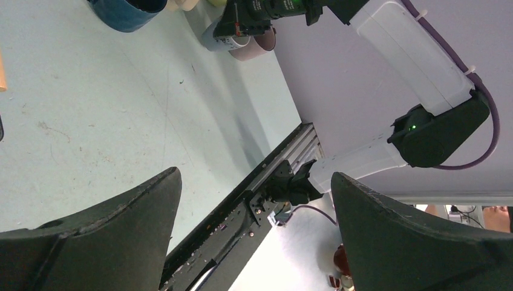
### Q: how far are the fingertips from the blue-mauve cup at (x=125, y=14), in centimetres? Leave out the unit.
37.7

